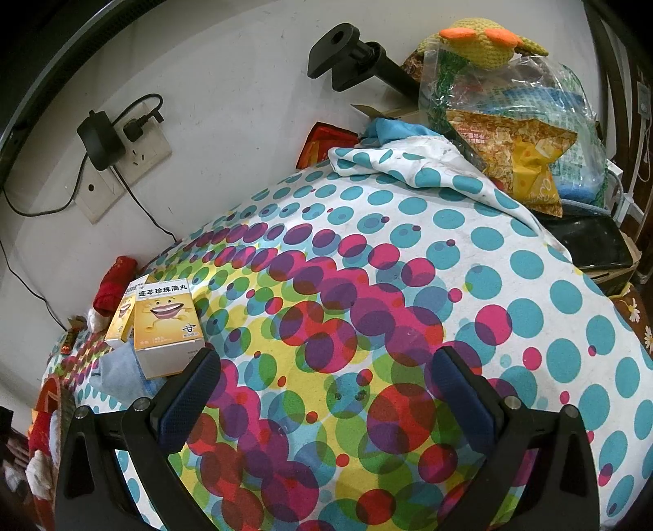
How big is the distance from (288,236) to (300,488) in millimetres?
199

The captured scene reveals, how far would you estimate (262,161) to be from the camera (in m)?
0.308

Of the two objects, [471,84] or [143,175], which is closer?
[471,84]

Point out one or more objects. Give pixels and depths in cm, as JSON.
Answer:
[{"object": "yellow box", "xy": [167, 327], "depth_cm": 15.0}, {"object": "dotted worktop", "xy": [429, 253], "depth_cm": 16.1}]

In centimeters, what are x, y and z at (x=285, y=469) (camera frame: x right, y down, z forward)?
(-2.1, 10.0, 10.2)

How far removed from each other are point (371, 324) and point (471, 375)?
7.2cm

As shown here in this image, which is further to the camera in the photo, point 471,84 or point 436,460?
point 471,84

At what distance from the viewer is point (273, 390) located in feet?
0.448

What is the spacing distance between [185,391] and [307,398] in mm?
71

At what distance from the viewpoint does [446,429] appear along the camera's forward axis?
0.298 ft

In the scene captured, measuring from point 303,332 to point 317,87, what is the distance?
0.302m

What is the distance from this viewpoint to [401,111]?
0.903 ft

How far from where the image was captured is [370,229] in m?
0.197

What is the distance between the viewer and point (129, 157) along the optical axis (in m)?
0.224

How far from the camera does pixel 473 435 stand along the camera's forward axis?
2.47 inches

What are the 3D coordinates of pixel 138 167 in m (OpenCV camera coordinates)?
(-0.246, -0.145, 0.240)

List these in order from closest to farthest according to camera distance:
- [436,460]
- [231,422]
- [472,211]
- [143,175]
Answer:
[436,460] < [231,422] < [472,211] < [143,175]

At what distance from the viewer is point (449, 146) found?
206 mm
